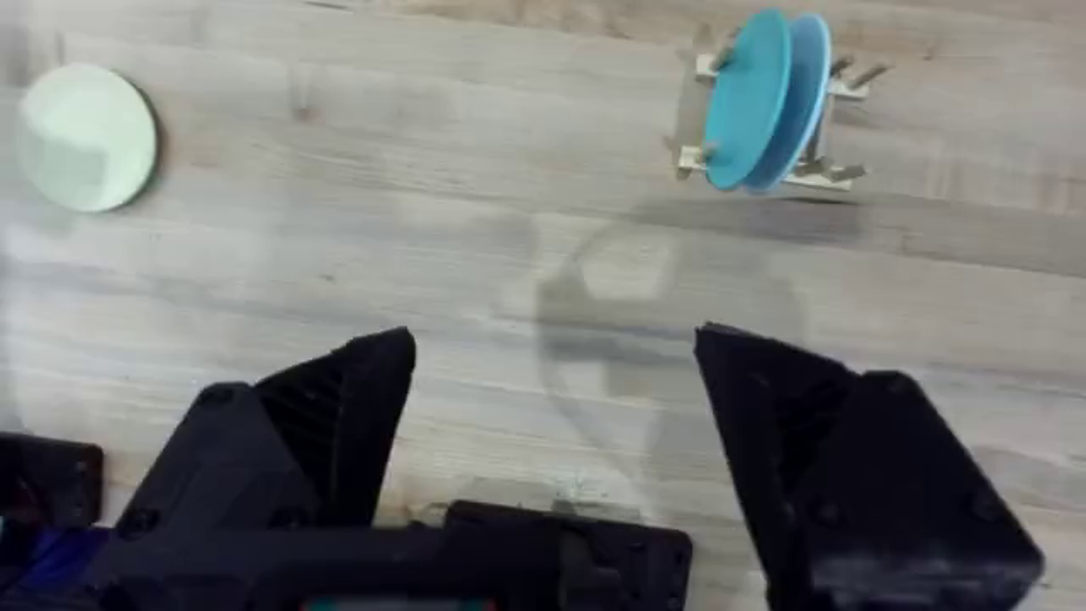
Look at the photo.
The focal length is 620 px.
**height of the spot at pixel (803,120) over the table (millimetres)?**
113 millimetres

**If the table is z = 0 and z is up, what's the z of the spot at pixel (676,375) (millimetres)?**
0 millimetres

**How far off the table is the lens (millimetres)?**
491 millimetres

